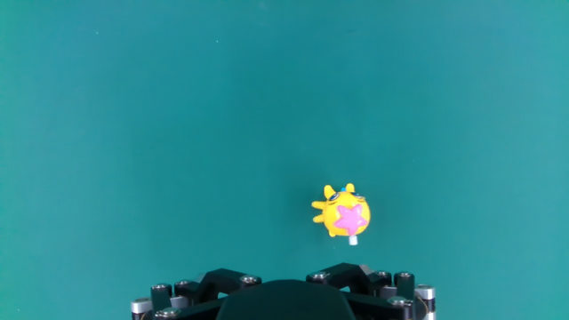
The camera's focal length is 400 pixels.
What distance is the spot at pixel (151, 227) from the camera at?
42.9 cm
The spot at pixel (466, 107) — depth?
40.7 cm
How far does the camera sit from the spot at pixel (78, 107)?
42.4 cm
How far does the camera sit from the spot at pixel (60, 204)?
42.8 cm
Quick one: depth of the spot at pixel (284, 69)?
41.5 cm
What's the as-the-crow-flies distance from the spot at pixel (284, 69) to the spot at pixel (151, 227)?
21.7 cm
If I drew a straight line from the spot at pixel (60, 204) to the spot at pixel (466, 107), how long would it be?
43.2 cm
